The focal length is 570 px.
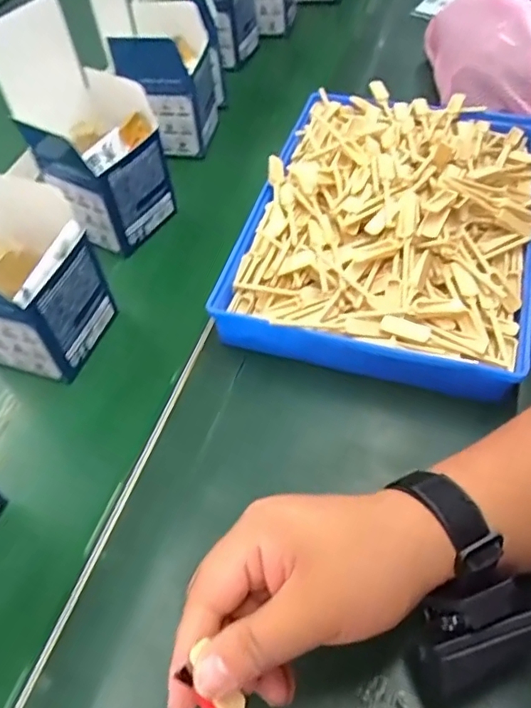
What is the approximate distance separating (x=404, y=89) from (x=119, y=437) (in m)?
0.583

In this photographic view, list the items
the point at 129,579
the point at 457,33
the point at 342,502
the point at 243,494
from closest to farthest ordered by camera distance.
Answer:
the point at 342,502, the point at 129,579, the point at 243,494, the point at 457,33

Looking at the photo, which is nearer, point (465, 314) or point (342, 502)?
point (342, 502)

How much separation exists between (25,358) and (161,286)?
0.600ft

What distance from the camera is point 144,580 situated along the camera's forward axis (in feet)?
1.141

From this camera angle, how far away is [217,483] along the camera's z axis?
0.390 m

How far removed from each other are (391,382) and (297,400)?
72mm

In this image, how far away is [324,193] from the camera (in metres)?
0.483

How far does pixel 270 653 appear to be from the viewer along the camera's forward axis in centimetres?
24.1

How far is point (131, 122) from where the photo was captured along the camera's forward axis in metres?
0.503

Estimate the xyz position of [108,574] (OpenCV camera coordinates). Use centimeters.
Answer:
(-9.7, 13.7, 35.1)

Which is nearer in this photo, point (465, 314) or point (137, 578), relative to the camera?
point (137, 578)

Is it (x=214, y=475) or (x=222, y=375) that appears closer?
(x=214, y=475)

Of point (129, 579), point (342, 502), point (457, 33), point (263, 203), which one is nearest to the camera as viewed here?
point (342, 502)

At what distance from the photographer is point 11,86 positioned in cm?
45.7

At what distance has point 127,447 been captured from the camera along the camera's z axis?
1.796 ft

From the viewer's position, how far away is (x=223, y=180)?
685mm

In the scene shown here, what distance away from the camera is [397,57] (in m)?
0.729

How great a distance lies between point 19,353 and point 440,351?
31.0 cm

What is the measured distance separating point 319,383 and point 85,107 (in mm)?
333

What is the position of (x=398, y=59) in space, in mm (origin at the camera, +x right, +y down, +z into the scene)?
(171, -378, 732)

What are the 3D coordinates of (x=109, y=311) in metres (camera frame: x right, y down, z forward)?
(-0.130, -0.035, 0.478)

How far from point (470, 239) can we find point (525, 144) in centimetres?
16.4
